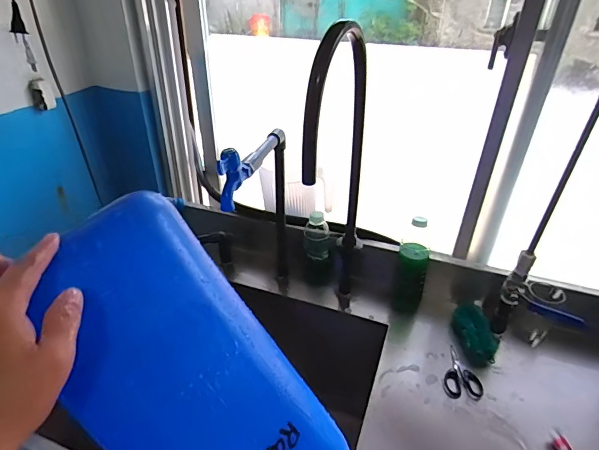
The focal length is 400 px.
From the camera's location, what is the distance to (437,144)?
85.8cm

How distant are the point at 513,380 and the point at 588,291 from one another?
236 millimetres

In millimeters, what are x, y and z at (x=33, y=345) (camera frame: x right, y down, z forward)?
(-155, 70, 230)

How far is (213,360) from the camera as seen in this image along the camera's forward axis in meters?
0.354

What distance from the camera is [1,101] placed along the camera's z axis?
0.780m

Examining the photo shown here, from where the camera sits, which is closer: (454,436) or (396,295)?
(454,436)

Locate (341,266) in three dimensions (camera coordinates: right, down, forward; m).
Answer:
(0.091, 0.090, 0.853)

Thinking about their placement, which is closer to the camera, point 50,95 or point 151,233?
point 151,233

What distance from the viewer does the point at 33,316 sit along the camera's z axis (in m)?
0.249

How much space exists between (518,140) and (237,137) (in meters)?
0.650

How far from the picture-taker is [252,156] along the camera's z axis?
0.649 metres

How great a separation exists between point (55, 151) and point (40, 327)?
2.547ft

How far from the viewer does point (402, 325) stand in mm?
872

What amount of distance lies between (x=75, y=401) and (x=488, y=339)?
27.46 inches

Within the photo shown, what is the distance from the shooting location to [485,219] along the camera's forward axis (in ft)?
2.835

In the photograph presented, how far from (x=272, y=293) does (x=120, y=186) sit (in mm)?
495

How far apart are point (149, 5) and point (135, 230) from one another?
0.732 m

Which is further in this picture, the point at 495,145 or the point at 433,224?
the point at 433,224

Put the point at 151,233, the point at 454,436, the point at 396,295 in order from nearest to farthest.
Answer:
1. the point at 151,233
2. the point at 454,436
3. the point at 396,295

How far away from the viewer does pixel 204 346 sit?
353mm

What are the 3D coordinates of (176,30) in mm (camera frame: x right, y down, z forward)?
(-300, -474, 963)

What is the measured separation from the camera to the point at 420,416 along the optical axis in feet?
2.124

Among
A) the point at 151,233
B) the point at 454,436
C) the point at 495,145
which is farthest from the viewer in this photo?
the point at 495,145
